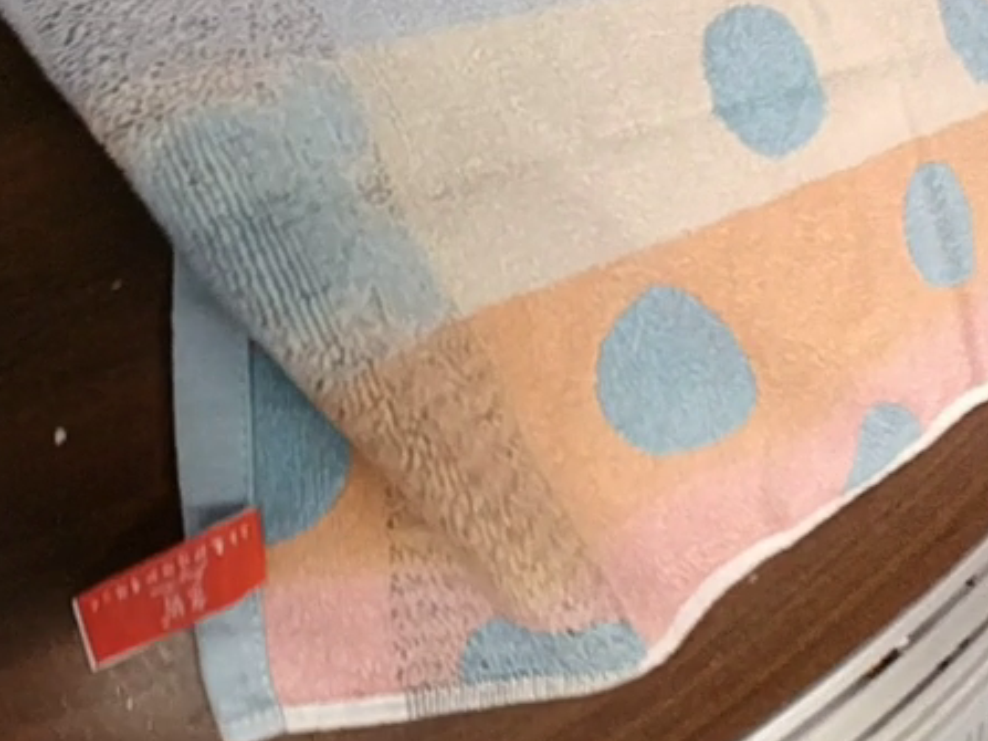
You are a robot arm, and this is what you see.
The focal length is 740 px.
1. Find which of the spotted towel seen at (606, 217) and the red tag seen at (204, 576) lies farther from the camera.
the spotted towel
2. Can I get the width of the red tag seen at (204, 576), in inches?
about 0.6 inches
